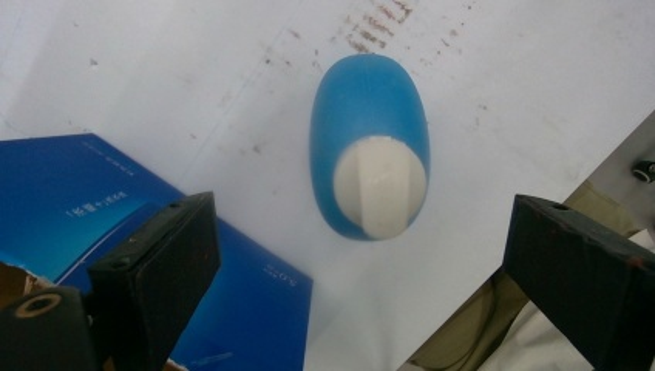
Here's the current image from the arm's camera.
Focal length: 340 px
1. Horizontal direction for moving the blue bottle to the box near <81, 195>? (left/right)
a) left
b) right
a
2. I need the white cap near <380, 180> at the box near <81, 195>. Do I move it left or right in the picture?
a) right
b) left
b
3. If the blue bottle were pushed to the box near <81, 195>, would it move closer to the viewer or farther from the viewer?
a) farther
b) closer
a
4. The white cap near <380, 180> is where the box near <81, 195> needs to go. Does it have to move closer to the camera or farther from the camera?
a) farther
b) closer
b
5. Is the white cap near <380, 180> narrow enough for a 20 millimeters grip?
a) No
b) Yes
a
